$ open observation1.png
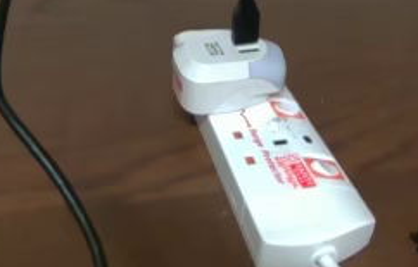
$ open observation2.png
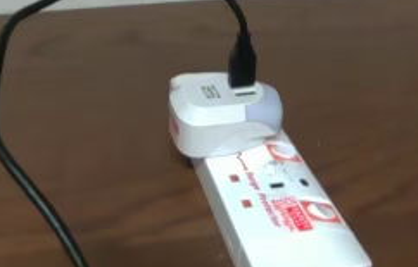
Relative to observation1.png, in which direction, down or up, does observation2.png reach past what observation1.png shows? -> Up.
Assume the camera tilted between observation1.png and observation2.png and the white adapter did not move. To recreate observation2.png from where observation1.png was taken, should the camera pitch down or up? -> Up.
